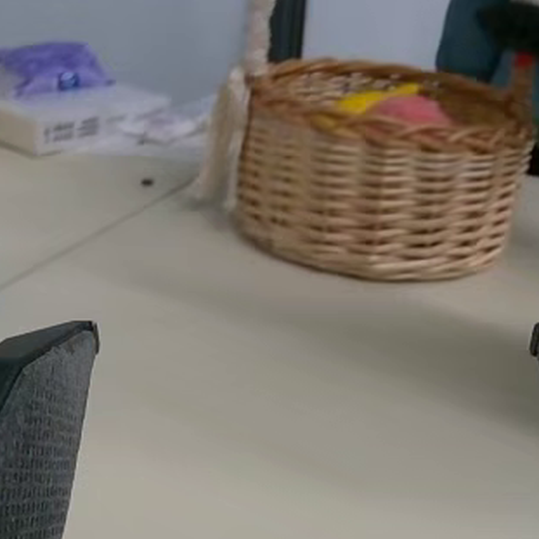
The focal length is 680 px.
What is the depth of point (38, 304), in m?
0.368
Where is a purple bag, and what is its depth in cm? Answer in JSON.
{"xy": [44, 68], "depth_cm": 72.5}
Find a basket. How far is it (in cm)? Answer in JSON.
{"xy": [371, 198], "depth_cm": 40.9}
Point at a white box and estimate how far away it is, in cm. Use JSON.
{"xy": [40, 125], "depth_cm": 61.2}
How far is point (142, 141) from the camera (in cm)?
68.8
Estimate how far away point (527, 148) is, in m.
0.440
